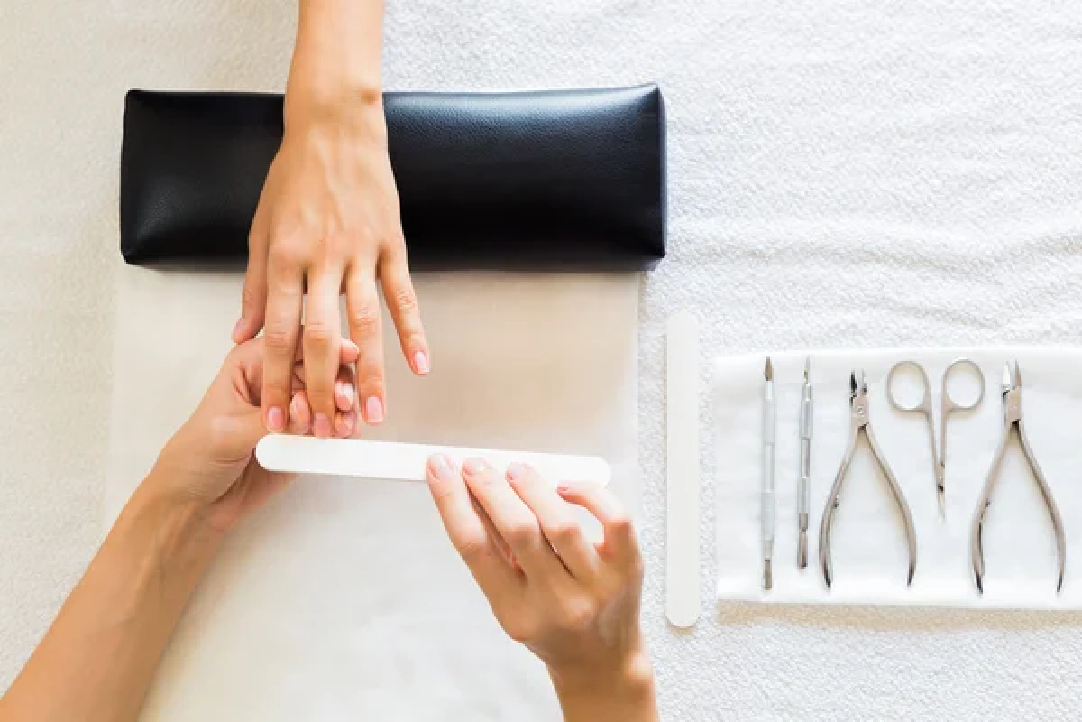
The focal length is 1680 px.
Estimate the nail file seen at x=408, y=459's real width, not how big it looks in the image. Measure in inches.
0.7
Estimate the cuticle scissors seen at x=931, y=417's real width, not how big it looks in the image. Measure in inches.
2.0
Work out how long the black leather hand rest is. Measure in inches.
11.8
